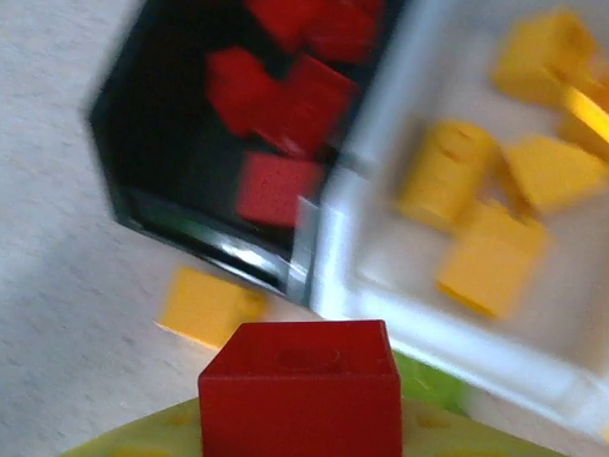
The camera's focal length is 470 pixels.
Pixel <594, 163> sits 7.6 inches from the camera.
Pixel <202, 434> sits 2.6 inches from the camera.
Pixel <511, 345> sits 6.9 inches from the camera.
